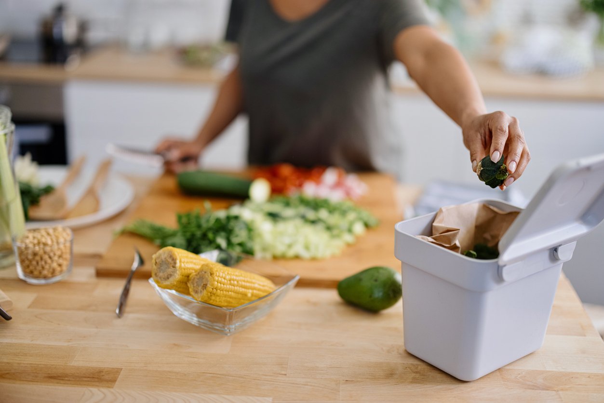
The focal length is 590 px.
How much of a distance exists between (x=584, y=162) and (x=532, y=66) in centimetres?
252

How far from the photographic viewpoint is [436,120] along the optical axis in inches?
113

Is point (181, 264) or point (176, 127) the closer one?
point (181, 264)

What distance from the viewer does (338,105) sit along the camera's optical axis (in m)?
1.77

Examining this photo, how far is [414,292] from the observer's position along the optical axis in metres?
0.90

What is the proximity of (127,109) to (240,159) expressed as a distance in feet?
2.03

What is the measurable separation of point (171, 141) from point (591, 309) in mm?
1332

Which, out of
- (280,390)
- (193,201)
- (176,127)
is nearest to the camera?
(280,390)

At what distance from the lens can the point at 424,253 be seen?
2.80 feet

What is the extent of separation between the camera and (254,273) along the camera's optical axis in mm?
1106

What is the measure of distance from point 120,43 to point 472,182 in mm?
2171

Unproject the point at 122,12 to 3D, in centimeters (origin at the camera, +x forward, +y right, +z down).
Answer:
(346, -106, -112)

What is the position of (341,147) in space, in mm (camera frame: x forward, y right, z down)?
(1818, 123, -167)

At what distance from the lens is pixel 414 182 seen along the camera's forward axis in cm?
303

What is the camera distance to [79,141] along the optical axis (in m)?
3.01

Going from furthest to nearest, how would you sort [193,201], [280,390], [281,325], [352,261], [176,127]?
[176,127]
[193,201]
[352,261]
[281,325]
[280,390]

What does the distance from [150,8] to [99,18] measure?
316 millimetres

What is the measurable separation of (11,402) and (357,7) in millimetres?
1301

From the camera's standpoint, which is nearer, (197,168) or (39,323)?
(39,323)

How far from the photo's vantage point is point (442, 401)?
0.84m

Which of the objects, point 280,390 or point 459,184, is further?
point 459,184

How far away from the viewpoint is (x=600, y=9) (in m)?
3.04

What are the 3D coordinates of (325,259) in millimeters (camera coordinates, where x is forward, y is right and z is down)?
(1264, 51, 124)
